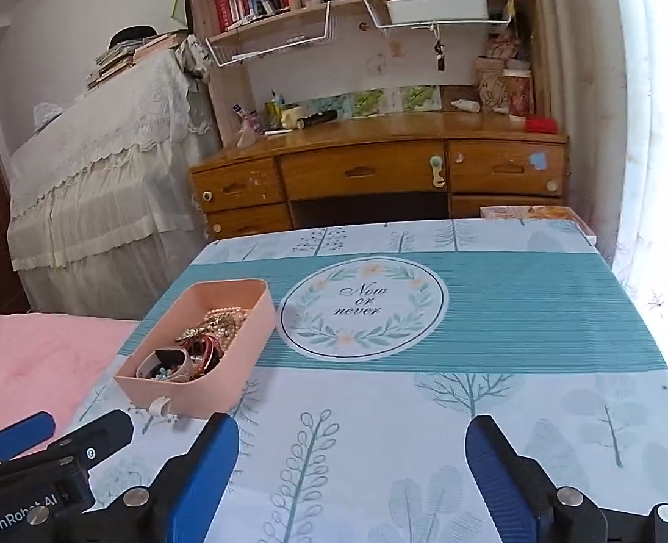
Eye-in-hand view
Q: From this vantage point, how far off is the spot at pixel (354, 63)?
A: Roughly 140.9 centimetres.
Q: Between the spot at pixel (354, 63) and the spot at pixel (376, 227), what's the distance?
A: Roughly 117.9 centimetres.
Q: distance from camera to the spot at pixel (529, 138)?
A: Roughly 85.6 centimetres.
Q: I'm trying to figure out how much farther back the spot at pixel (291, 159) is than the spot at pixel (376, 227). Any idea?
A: Roughly 53.5 centimetres.
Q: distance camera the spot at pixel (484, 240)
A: Roughly 47.6 centimetres.
